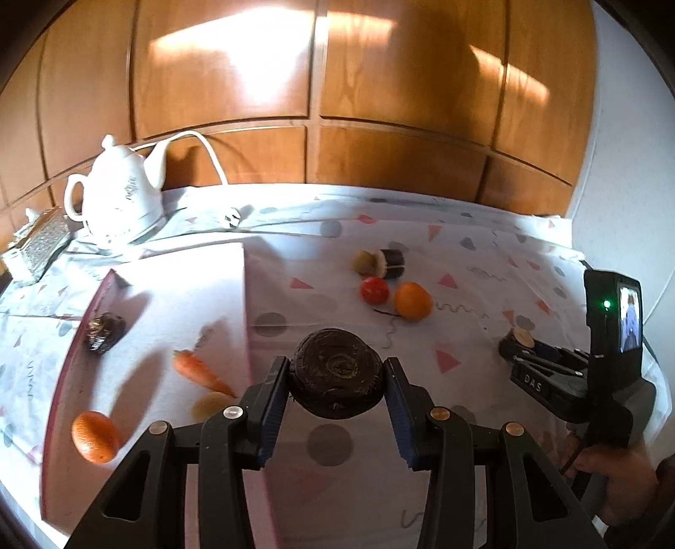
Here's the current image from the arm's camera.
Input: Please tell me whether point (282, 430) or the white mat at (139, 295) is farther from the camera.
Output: the white mat at (139, 295)
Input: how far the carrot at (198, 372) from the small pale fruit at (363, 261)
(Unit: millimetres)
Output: approximately 213 millimetres
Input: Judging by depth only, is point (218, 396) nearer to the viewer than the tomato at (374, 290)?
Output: yes
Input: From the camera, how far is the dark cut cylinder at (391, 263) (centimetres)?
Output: approximately 28.7 centimetres
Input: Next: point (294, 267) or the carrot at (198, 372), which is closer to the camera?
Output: the carrot at (198, 372)
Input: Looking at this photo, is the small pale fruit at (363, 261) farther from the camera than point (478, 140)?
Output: no
